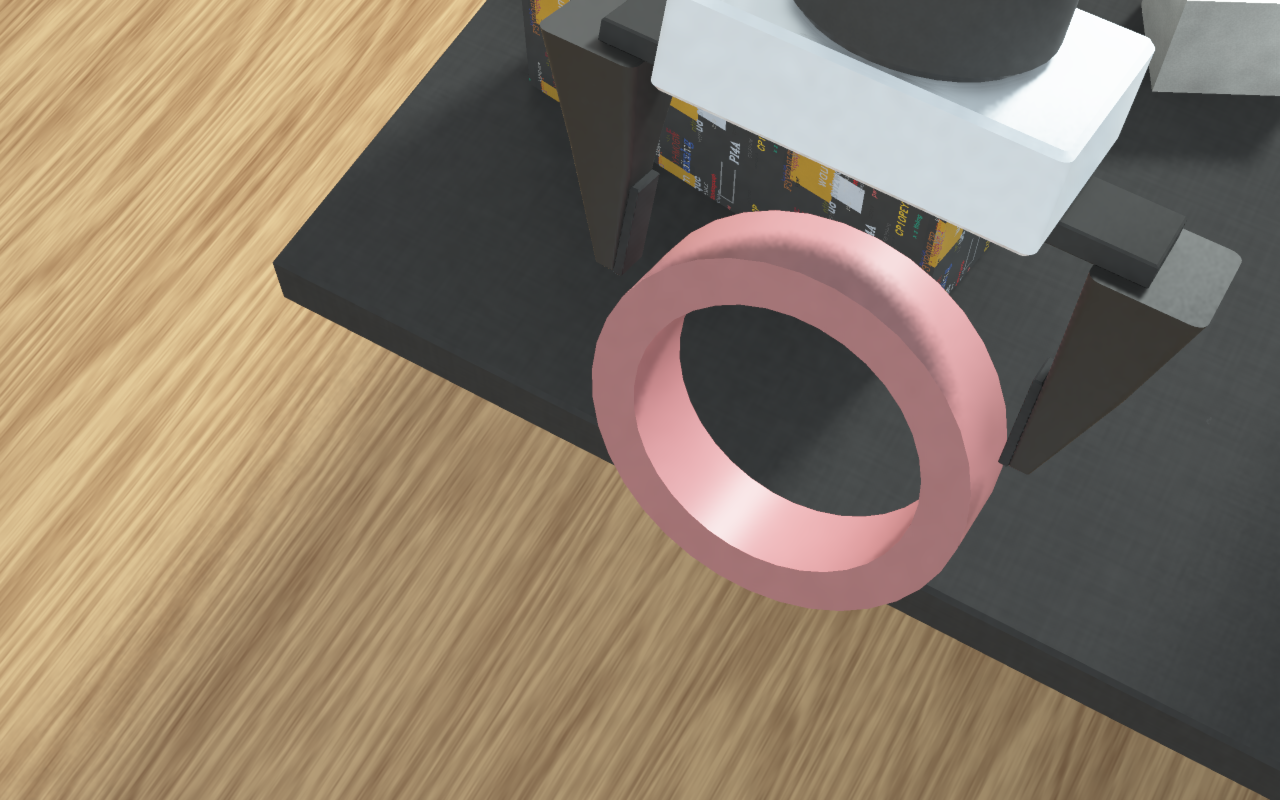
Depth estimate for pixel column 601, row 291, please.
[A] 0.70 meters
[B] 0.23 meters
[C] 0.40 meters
[A] 0.70 meters
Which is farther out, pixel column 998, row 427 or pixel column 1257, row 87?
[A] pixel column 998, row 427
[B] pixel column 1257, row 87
[B] pixel column 1257, row 87
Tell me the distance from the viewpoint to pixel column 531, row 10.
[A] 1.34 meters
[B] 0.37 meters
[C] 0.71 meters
[C] 0.71 meters
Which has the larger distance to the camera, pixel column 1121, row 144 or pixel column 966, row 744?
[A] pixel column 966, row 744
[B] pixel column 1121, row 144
[A] pixel column 966, row 744
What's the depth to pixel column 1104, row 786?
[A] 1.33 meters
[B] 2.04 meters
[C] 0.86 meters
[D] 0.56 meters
[A] 1.33 meters
